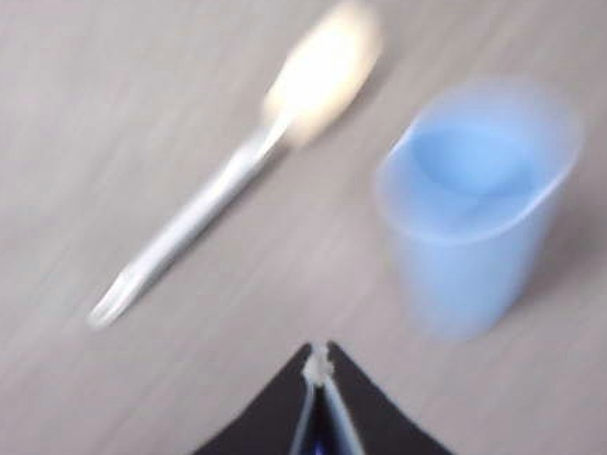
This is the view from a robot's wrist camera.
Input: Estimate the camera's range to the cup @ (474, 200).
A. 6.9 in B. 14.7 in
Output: B. 14.7 in
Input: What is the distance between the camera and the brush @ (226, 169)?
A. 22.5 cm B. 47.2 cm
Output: B. 47.2 cm
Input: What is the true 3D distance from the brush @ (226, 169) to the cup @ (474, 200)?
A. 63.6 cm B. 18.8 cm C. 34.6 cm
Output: B. 18.8 cm
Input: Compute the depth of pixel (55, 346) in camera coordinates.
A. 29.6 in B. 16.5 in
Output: B. 16.5 in
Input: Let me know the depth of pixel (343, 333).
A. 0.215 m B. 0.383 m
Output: B. 0.383 m
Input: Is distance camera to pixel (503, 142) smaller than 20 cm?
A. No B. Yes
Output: A. No
